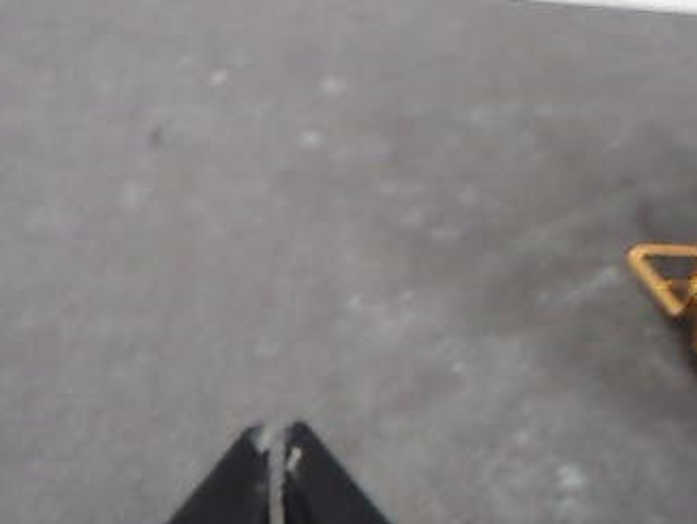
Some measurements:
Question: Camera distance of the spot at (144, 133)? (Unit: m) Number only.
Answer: 0.471

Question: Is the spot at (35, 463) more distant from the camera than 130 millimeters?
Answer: yep

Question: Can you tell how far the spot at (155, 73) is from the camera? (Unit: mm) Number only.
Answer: 533

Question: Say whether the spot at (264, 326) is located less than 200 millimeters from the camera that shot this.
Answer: nope

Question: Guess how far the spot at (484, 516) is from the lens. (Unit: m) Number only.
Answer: 0.296

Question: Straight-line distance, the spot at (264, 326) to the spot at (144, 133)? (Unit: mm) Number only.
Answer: 160

